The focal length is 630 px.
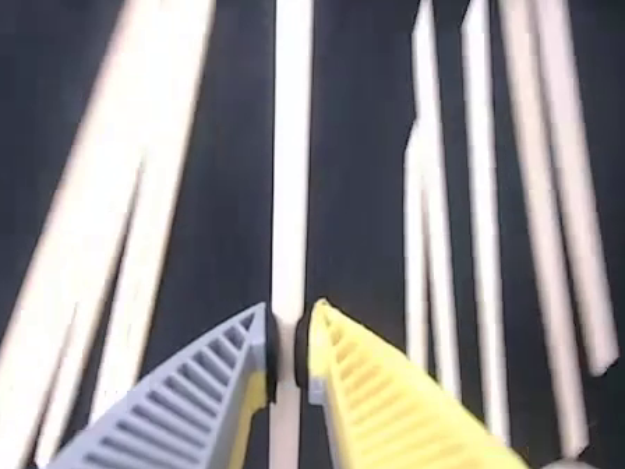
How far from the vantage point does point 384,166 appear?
0.26 metres

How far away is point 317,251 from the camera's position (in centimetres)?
24.7

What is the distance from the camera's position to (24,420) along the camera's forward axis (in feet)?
0.74

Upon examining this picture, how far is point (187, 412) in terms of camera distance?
0.10 m

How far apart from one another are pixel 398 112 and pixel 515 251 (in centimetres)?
7.3

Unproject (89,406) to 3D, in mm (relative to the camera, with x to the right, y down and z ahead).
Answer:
(-80, 62, 229)

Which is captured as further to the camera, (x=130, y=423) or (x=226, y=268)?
(x=226, y=268)

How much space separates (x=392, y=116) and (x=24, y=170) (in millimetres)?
146

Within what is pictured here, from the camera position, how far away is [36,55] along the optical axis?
25.1 cm

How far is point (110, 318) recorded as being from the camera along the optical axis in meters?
0.24

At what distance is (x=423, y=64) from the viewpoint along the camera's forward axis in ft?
0.86

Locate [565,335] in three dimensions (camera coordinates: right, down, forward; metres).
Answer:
(0.099, 0.040, 0.250)

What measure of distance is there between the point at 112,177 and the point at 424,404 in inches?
7.07

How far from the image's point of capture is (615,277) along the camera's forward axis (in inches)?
10.07

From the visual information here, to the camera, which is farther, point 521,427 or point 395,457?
point 521,427

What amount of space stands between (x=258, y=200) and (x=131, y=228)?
5.0 centimetres

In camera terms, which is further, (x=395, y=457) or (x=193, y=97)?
(x=193, y=97)

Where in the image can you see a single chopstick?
(292, 137)
